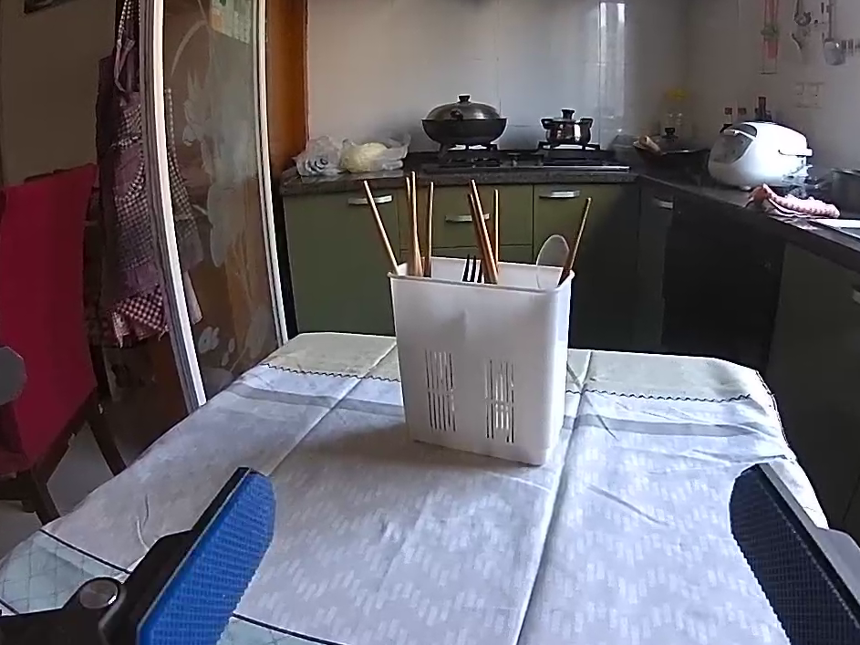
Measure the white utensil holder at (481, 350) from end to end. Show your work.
Physical size ~ 14.2 cm
Endpoints: (399, 356), (565, 365)
Size in the image = sqrt((565 - 399)**2 + (365 - 356)**2) = 166 px
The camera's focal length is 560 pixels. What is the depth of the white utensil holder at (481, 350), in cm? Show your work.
Depth = focal length * physical size / size in the image = 560 * 14.2 / 166 = 47.9 cm
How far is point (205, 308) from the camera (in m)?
1.21
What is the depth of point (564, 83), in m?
2.32
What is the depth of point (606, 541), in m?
0.38
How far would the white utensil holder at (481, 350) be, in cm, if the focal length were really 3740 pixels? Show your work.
Depth = focal length * physical size / size in the image = 3740 * 14.2 / 166 = 319.9 cm
